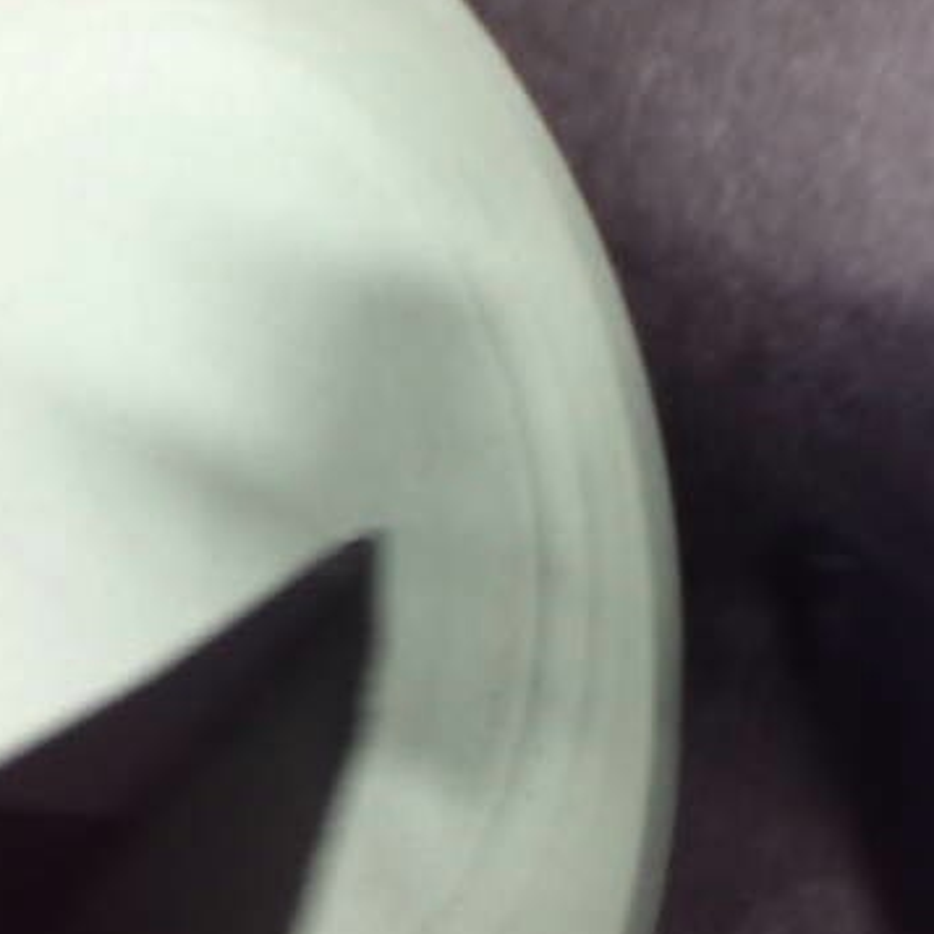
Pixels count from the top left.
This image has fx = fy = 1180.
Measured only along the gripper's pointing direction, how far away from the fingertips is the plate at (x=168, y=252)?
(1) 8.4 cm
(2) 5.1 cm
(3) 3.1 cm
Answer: 2
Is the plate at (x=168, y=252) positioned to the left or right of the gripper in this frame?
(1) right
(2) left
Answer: 2
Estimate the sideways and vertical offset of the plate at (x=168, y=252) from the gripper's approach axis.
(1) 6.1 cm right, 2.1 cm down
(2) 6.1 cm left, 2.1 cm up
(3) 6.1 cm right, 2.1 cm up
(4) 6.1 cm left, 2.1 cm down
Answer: 2
